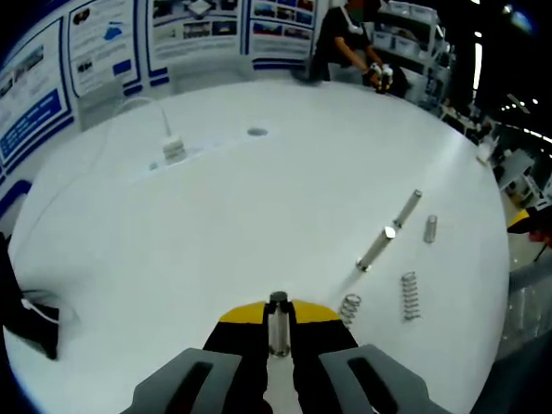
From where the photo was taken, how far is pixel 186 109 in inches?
20.00

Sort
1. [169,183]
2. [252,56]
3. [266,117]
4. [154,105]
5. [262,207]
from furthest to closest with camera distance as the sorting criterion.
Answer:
[252,56] > [154,105] > [266,117] > [169,183] > [262,207]

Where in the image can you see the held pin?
(278, 331)

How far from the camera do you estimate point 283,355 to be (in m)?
0.119

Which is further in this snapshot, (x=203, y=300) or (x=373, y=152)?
(x=373, y=152)

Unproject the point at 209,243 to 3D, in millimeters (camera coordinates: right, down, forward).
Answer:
(-68, 38, 193)

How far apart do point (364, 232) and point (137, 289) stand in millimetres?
257

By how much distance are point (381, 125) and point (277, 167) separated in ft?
1.459

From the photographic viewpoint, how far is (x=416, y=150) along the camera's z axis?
0.428 m

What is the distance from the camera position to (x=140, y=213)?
213 millimetres

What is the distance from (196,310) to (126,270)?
9.3 cm

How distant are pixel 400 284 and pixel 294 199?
16.4 cm

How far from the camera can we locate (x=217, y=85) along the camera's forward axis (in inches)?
30.38

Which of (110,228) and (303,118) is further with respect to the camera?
(303,118)

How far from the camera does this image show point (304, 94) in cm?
68.4

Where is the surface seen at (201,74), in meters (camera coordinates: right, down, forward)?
(-0.335, -0.601, 0.700)

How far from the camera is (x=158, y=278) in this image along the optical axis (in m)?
0.159

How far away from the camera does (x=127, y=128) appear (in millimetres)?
424
